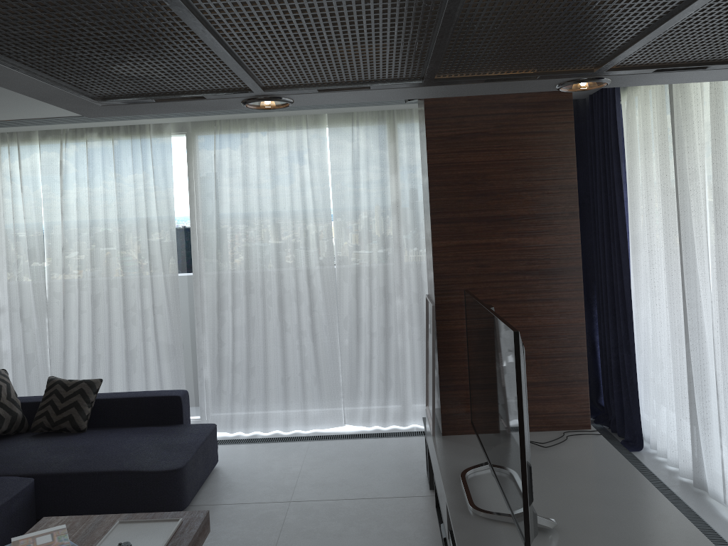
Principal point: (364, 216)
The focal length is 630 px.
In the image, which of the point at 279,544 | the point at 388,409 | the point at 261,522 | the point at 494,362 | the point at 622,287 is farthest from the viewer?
the point at 388,409

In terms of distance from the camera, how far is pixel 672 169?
3.81 m

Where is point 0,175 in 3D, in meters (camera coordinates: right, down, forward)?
(-3.04, -0.35, 5.25)

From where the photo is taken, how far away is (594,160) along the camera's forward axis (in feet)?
15.7

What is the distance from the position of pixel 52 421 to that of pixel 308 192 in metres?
2.47

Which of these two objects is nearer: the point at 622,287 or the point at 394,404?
the point at 622,287

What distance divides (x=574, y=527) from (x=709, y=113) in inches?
87.9

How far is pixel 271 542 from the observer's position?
10.9 ft

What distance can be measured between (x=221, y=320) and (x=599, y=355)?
9.98 ft

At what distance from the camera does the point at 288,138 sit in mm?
5073

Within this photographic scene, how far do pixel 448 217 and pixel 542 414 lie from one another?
1165 mm

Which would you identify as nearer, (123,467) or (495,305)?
(495,305)

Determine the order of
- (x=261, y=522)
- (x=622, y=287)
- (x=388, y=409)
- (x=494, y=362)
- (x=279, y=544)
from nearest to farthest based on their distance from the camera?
1. (x=494, y=362)
2. (x=279, y=544)
3. (x=261, y=522)
4. (x=622, y=287)
5. (x=388, y=409)

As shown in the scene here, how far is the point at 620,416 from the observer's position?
4558 millimetres

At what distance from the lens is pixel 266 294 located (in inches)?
200

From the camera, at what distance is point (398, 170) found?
506 centimetres

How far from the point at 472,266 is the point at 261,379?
96.9 inches

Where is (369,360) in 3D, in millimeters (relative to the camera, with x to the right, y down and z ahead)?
(43, 1157, 5053)

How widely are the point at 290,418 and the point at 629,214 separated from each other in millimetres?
3016

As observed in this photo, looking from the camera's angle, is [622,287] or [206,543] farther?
[622,287]

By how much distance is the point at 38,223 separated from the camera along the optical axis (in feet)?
17.0

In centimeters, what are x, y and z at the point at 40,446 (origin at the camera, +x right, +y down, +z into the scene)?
(-207, 147, 403)

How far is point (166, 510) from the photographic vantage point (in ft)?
12.0
